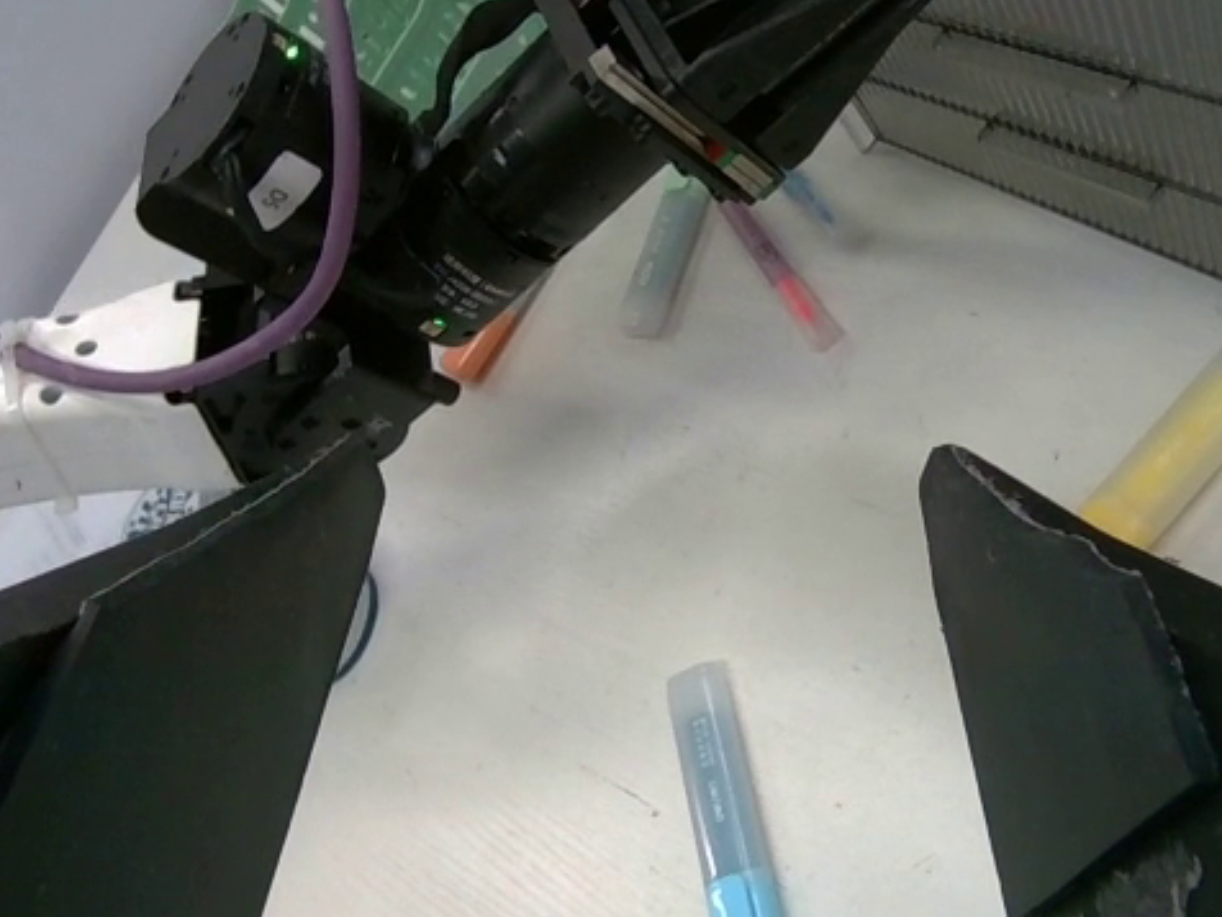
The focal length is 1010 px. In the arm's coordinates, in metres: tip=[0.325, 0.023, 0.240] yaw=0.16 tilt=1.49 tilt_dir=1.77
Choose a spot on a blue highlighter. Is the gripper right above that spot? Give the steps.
Blue highlighter: at (730, 818)
Where the gripper would land: (1028, 761)
Error right in the picture ≈ -0.101 m
Error up in the picture ≈ -0.009 m
Picture right, in the arm's axes = (cos(yaw), sin(yaw)) = (cos(0.16), sin(0.16)) = (0.987, 0.159)
Picture up, in the arm's axes = (-sin(yaw), cos(yaw)) = (-0.159, 0.987)
Move = error right × picture right + error up × picture up = -0.101 × (0.987, 0.159) + (-0.009) × (-0.159, 0.987) = (-0.098, -0.025) m
Target = tip + move = (0.325, 0.023) + (-0.098, -0.025) = (0.227, -0.002) m
Distance to move = √((-0.098)² + (-0.025)²) = 0.101 m
Lined up (within 0.02 m)? 0.101 ≥ 0.02, so no
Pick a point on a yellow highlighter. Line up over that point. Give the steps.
Yellow highlighter: at (1189, 445)
Where the gripper would land: (1028, 761)
Error right in the picture ≈ 0.070 m
Error up in the picture ≈ 0.085 m
Picture right, in the arm's axes = (cos(yaw), sin(yaw)) = (cos(0.16), sin(0.16)) = (0.987, 0.159)
Picture up, in the arm's axes = (-sin(yaw), cos(yaw)) = (-0.159, 0.987)
Move = error right × picture right + error up × picture up = 0.070 × (0.987, 0.159) + 0.085 × (-0.159, 0.987) = (0.056, 0.095) m
Target = tip + move = (0.325, 0.023) + (0.056, 0.095) = (0.381, 0.118) m
Distance to move = √(0.056² + 0.095²) = 0.110 m
Lined up to begin with (within 0.02 m)? 0.110 ≥ 0.02, so no
